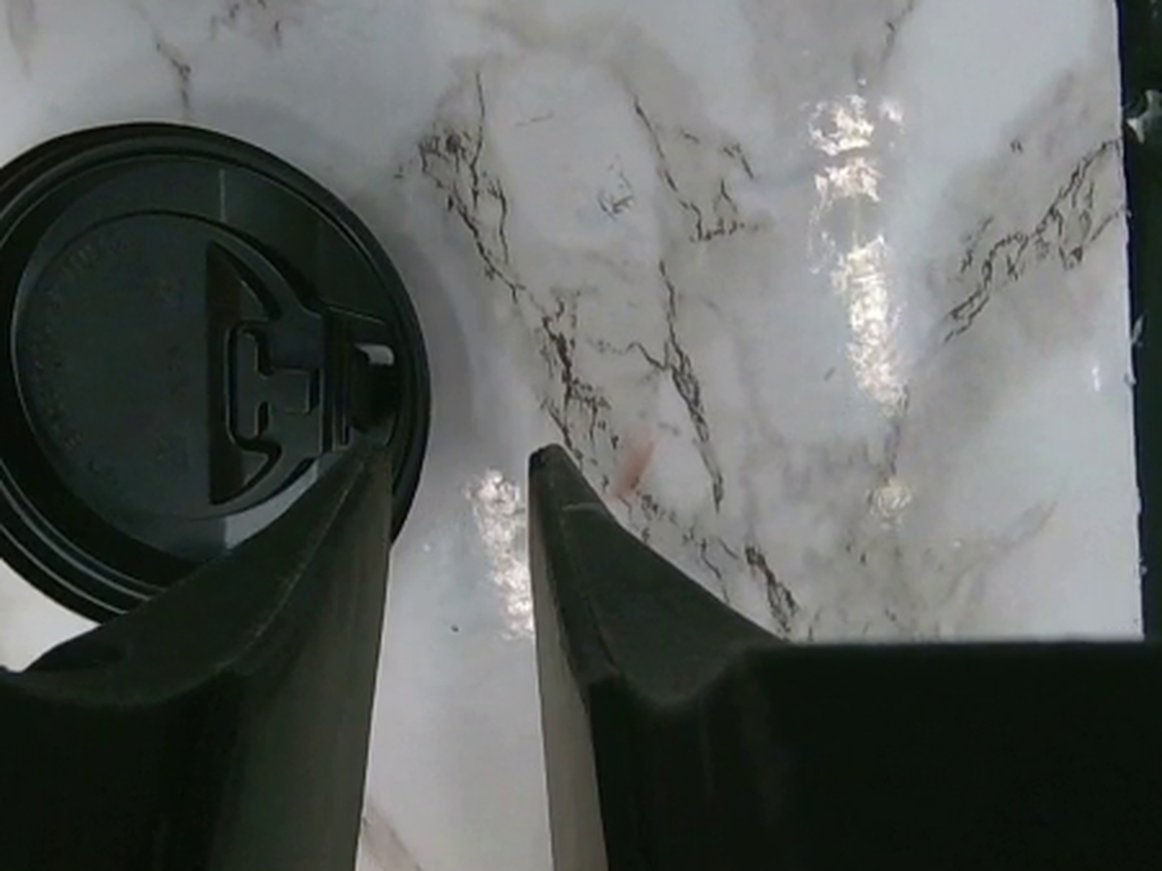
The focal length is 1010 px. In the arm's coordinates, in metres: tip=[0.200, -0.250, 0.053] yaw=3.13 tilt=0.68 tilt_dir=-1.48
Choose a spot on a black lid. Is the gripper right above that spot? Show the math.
Black lid: at (166, 325)
Going straight down, the gripper lands at: (486, 404)
Offset right in the picture ≈ -0.058 m
Offset up in the picture ≈ 0.015 m
Picture right, in the arm's axes = (cos(yaw), sin(yaw)) = (cos(3.13), sin(3.13)) = (-1.000, 0.012)
Picture up, in the arm's axes = (-sin(yaw), cos(yaw)) = (-0.012, -1.000)
Move = offset right × picture right + offset up × picture up = -0.058 × (-1.000, 0.012) + 0.015 × (-0.012, -1.000) = (0.058, -0.016) m
Goal = tip + move = (0.200, -0.250) + (0.058, -0.016) = (0.258, -0.266) m
Length of the move = √(0.058² + (-0.016)²) = 0.060 m
Lined up (within 0.02 m)? 0.060 ≥ 0.02, so no
